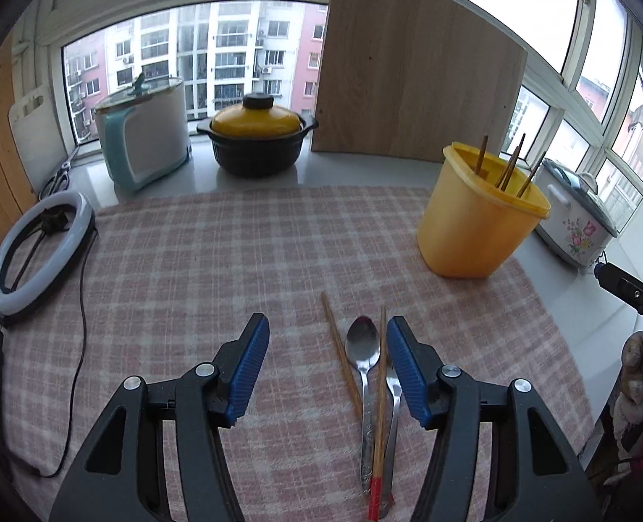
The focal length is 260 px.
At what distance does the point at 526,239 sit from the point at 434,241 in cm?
31.7

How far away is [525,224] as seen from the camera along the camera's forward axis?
220 millimetres

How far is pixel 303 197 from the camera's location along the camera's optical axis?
1.223 ft

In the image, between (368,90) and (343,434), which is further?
(368,90)

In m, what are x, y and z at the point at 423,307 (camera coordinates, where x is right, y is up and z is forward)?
(0.117, -0.053, 0.277)

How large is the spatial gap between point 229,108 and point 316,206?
0.220m

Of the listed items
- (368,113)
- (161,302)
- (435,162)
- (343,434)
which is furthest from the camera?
(435,162)

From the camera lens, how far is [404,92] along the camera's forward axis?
1.397 feet

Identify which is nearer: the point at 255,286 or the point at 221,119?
the point at 255,286

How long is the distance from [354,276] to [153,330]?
22.5 cm

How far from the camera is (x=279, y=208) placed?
349 mm

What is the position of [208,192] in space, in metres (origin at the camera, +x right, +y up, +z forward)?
(-0.170, 0.102, 0.353)

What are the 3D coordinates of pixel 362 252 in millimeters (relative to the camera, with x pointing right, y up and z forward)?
(51, 10, 317)

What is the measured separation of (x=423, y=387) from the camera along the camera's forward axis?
0.070 m

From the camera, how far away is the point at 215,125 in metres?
0.332

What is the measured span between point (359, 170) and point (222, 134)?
0.826 ft

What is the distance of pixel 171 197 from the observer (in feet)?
1.096

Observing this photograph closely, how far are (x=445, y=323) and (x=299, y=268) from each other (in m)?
0.178

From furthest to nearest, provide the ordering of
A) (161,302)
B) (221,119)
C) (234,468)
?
(221,119) → (161,302) → (234,468)

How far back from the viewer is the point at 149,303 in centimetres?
22.6

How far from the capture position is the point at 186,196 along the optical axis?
13.38 inches

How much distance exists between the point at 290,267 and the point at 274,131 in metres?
0.206

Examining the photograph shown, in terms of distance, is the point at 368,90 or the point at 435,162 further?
the point at 435,162
